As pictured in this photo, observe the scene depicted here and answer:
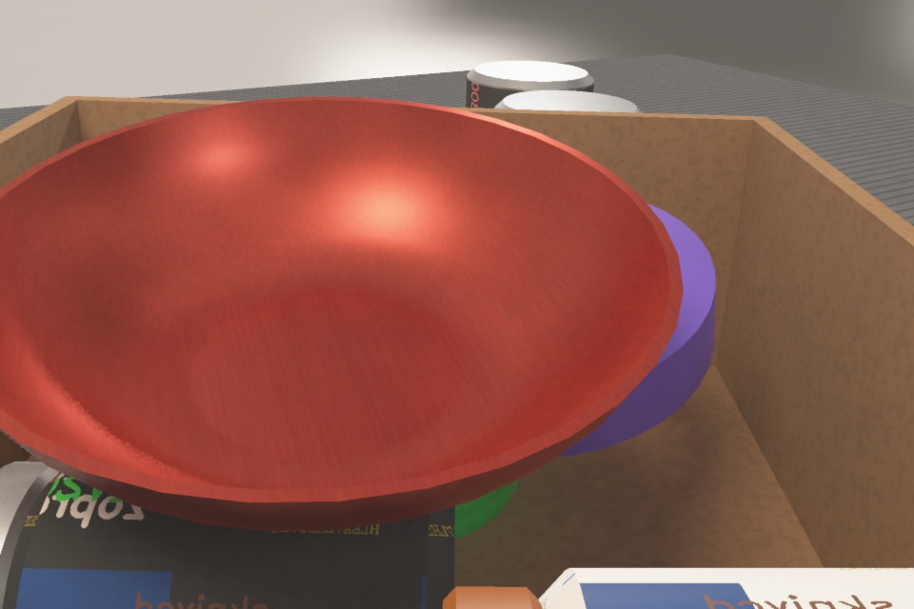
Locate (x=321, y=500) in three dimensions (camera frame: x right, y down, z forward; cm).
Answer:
(-2.3, 3.3, 16.2)

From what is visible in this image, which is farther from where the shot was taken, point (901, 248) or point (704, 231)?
point (704, 231)

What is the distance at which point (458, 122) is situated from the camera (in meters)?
0.30

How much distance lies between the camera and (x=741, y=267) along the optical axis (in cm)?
41.5

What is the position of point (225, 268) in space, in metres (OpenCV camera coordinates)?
(-0.069, -0.011, 0.284)

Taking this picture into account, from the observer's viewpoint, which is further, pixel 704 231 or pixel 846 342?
pixel 704 231

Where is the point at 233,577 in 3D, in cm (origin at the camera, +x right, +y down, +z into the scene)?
(-4.8, 5.9, 20.7)

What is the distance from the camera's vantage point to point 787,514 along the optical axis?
344mm

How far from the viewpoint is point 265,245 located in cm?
29.2

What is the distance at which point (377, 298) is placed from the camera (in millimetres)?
282

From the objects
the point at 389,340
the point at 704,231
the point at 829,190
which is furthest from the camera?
the point at 704,231

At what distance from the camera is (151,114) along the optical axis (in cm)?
40.2

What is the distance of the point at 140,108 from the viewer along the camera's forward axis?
15.79 inches

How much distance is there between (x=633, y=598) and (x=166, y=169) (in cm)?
20.4

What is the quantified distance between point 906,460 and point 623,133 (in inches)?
7.53

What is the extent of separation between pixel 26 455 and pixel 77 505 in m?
0.16

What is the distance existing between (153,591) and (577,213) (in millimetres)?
149

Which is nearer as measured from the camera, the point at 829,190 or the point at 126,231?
the point at 126,231

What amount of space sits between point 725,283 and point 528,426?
0.773 feet

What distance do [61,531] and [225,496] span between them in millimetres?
71

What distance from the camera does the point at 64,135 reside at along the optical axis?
0.39 m

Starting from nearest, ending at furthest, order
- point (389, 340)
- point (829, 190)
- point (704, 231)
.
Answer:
point (389, 340), point (829, 190), point (704, 231)

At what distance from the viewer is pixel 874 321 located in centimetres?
28.5
